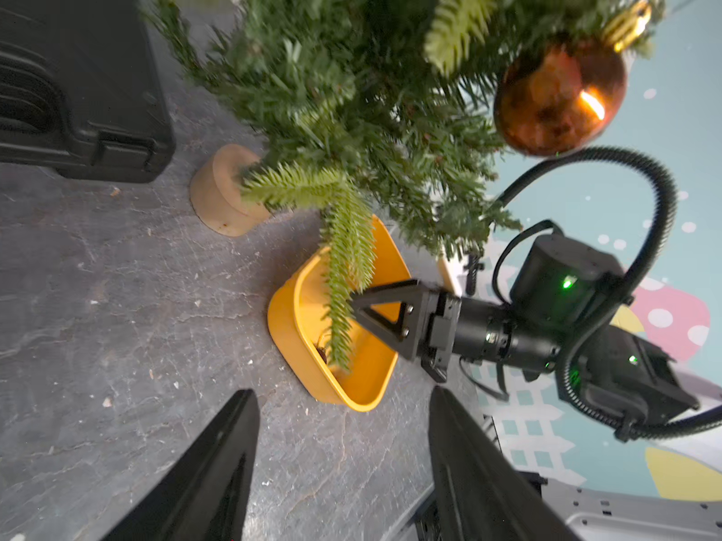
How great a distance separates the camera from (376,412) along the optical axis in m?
0.44

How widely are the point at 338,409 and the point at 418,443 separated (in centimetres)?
19.6

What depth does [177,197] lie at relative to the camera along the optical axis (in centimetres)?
28.3

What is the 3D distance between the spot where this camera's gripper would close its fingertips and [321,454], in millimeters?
285

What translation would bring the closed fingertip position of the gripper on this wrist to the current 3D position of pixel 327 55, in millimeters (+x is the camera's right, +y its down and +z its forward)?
(-9, -145, 46)

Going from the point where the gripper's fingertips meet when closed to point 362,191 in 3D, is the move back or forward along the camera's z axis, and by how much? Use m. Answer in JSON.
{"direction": "forward", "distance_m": 0.103}

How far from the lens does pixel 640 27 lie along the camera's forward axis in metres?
0.12

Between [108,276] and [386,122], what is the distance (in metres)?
0.23

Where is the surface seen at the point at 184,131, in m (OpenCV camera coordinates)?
(-0.192, -0.141, 0.309)

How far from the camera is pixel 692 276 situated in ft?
1.98

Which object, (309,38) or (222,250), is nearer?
(309,38)

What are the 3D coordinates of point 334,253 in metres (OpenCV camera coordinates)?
(-0.015, -0.009, 0.162)

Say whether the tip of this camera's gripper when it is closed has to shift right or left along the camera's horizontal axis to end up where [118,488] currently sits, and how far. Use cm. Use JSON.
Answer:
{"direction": "left", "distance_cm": 15.6}

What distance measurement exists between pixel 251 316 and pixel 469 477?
27.9cm

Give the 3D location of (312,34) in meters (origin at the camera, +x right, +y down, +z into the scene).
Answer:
(-0.023, -0.102, 0.136)

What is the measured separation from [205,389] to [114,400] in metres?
0.07

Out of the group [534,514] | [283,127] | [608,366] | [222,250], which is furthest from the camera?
[222,250]

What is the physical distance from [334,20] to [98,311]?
0.24 meters

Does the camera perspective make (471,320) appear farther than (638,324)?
No

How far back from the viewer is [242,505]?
3.31 inches

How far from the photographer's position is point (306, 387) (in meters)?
0.34

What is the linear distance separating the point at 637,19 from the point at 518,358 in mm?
233

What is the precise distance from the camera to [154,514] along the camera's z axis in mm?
53

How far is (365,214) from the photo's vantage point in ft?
0.63

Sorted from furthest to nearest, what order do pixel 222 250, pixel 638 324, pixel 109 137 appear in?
pixel 638 324, pixel 222 250, pixel 109 137

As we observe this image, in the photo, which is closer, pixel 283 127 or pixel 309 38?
pixel 309 38

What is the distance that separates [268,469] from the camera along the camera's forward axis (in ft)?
0.93
